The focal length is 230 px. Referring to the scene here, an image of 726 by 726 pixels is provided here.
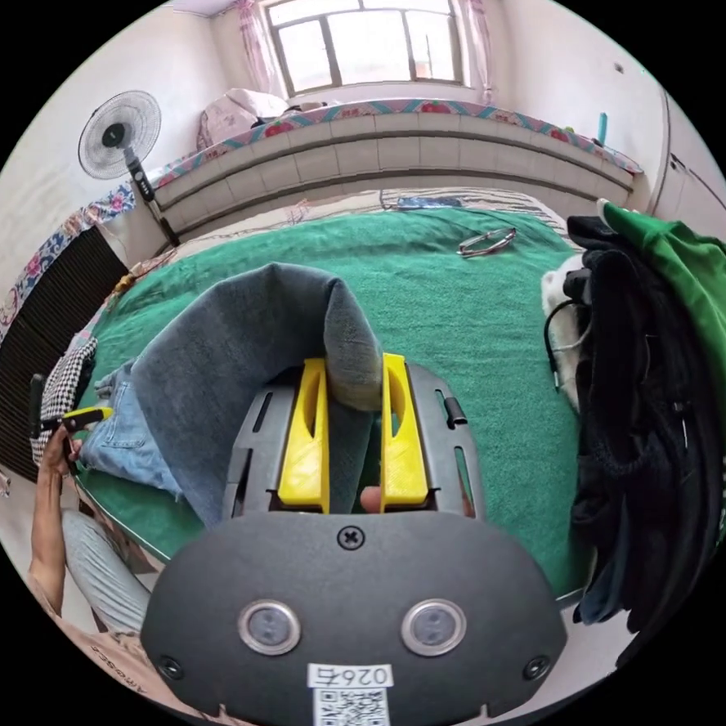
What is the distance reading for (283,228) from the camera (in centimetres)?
60.9

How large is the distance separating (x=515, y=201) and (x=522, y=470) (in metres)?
0.87

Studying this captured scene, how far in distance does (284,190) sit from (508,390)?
1641mm

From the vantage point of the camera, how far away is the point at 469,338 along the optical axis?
333 millimetres

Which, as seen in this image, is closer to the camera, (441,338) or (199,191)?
(441,338)

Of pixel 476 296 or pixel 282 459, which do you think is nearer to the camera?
pixel 282 459

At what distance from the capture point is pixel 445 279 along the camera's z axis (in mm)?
408

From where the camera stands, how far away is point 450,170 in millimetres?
1083

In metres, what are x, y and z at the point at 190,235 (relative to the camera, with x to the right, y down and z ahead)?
(-1.360, -1.013, 1.338)

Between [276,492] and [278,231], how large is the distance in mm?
723

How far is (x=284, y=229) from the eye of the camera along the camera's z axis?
59.6 centimetres

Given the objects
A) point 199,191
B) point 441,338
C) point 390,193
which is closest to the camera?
point 441,338

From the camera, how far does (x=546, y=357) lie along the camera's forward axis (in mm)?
298

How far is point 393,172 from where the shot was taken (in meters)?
1.13

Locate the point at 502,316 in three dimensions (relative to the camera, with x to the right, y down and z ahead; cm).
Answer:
(23.9, -7.9, 34.8)

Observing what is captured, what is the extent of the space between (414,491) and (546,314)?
41.8 centimetres

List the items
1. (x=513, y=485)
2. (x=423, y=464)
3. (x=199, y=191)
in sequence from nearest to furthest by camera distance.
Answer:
(x=423, y=464) → (x=513, y=485) → (x=199, y=191)

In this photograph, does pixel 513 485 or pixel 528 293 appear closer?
pixel 513 485

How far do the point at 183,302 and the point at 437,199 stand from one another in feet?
2.76

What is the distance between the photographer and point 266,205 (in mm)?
1273

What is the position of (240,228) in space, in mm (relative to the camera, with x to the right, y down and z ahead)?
(-475, -526, 734)

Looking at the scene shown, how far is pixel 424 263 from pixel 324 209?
0.46 m

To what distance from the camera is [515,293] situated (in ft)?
1.20
